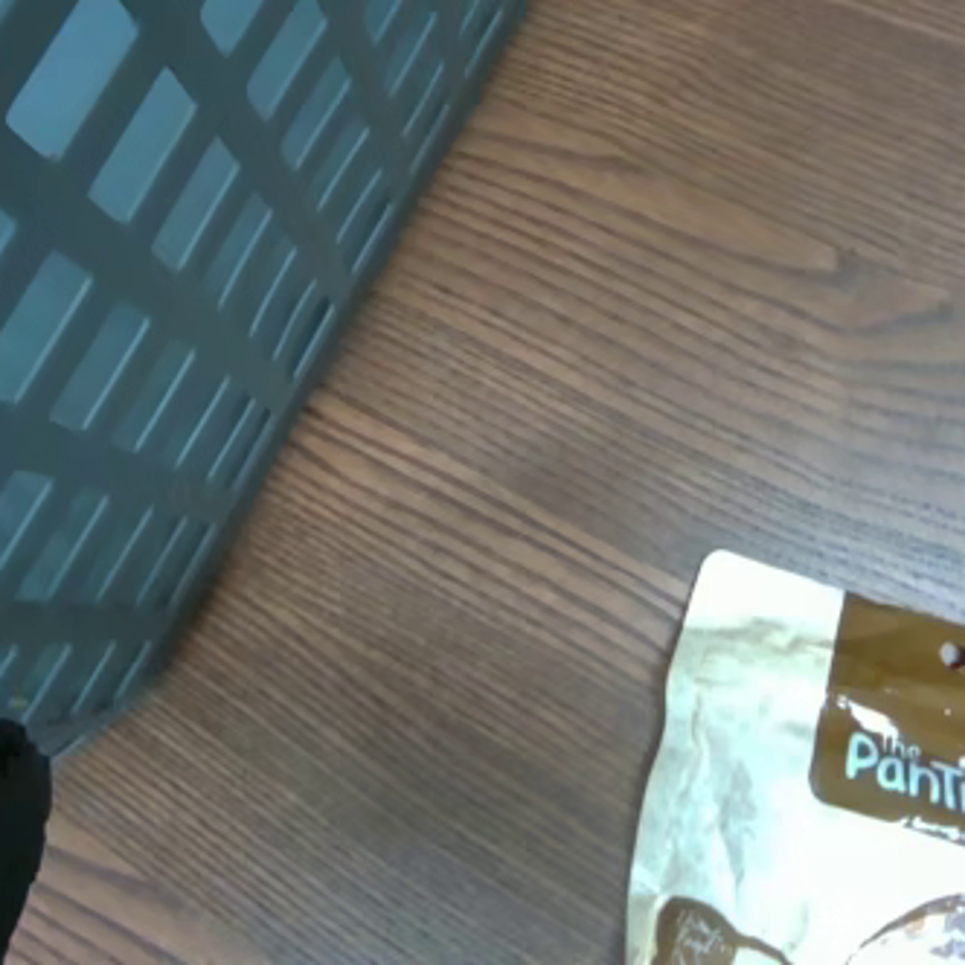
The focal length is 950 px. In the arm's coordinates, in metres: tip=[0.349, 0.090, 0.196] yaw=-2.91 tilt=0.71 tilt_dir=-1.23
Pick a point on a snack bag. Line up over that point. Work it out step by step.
Snack bag: pixel (870, 719)
Spot straight below the gripper: (589, 719)
Error right in the image ≈ 0.080 m
Error up in the image ≈ 0.001 m
Image right, in the arm's axes = (cos(yaw), sin(yaw)) = (cos(-2.91), sin(-2.91)) = (-0.973, -0.230)
Image up, in the arm's axes = (-sin(yaw), cos(yaw)) = (0.230, -0.973)
Move = error right × image right + error up × image up = 0.080 × (-0.973, -0.230) + 0.001 × (0.230, -0.973) = (-0.078, -0.019) m
Goal = tip + move = (0.349, 0.090) + (-0.078, -0.019) = (0.271, 0.071) m
Length of the move = √((-0.078)² + (-0.019)²) = 0.080 m
Lined up before the move (within 0.02 m)? 0.080 ≥ 0.02, so no
